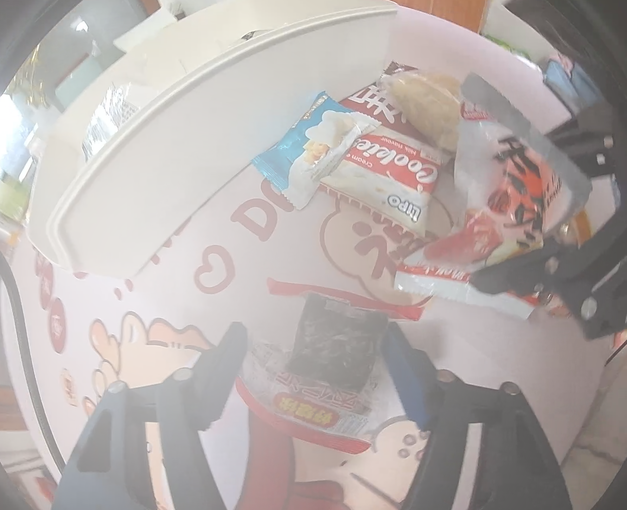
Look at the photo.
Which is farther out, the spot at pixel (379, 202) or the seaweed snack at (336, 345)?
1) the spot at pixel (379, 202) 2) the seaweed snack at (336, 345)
1)
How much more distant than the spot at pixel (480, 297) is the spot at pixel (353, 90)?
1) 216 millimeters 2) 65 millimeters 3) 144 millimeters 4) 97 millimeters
2)
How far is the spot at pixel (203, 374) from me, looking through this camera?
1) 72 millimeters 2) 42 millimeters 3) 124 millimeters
1)
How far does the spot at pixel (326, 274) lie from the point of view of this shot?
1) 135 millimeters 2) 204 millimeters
1)
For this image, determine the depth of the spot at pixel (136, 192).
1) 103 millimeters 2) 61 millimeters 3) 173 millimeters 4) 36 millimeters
1)
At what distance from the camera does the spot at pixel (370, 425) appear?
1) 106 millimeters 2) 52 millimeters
1)
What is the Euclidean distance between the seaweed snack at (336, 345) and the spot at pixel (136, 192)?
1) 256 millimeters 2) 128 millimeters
2)
